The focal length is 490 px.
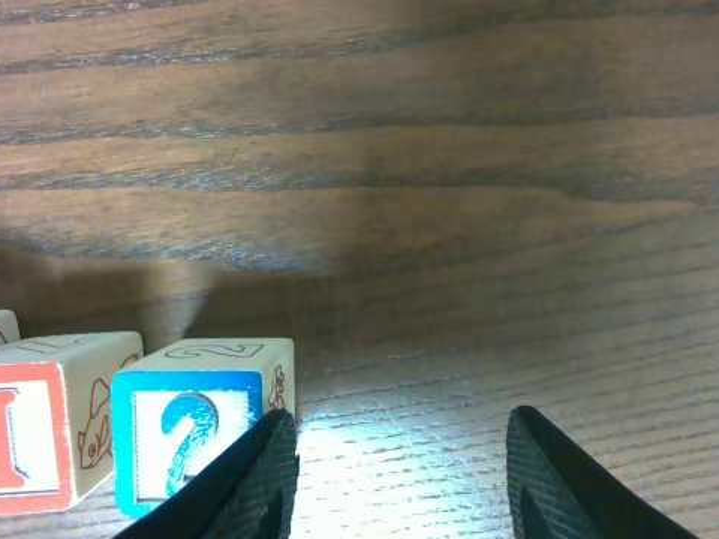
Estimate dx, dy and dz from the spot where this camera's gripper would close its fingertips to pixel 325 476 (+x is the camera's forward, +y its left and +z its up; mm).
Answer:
(31, 15, -19)

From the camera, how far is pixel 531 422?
0.082m

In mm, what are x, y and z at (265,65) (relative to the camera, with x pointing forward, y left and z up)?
(120, 23, 50)

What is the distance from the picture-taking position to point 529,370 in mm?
120

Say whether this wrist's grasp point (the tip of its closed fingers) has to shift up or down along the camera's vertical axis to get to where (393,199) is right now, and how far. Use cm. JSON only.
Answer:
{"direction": "up", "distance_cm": 5.2}

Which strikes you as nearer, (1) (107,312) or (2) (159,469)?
(2) (159,469)

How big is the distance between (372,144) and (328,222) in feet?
0.072

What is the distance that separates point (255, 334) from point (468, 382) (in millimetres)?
55

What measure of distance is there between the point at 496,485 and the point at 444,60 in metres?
0.108

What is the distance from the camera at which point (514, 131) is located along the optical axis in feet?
0.383

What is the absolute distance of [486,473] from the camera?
0.122 metres

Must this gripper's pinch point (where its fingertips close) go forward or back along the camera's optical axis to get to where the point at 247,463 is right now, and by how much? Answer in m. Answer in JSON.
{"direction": "back", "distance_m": 0.020}

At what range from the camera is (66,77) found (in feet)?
0.407

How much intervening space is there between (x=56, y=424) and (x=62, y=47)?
0.090 meters

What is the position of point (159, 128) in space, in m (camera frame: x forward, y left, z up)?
(0.123, 0.049, 0.035)

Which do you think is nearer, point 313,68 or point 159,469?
point 159,469

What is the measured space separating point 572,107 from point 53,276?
0.136 meters

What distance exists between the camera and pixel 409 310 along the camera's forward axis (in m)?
0.121

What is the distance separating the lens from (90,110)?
4.89 inches

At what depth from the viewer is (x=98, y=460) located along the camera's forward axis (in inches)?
4.11

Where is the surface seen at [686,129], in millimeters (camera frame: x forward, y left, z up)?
(114, -81, 35)

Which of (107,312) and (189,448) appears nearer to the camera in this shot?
(189,448)

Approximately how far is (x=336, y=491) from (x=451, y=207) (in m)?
0.078

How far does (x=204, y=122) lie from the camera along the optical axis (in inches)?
4.82

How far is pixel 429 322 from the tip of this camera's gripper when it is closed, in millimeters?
36
